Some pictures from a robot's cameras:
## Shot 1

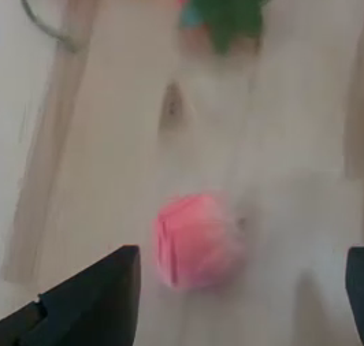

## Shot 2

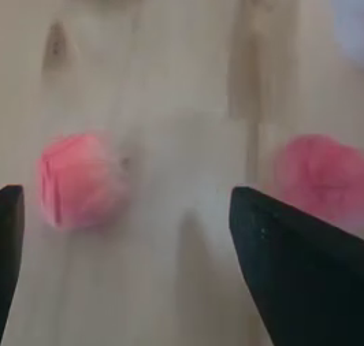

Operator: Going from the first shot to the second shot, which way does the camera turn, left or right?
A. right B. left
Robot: A.
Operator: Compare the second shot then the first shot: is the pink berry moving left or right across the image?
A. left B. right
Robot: B.
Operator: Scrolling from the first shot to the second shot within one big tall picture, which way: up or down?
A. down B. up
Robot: A.
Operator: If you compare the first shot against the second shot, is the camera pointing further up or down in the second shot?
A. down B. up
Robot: A.
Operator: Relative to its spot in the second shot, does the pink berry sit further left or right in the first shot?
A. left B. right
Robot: B.
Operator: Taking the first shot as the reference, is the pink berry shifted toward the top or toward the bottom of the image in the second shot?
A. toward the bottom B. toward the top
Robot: B.
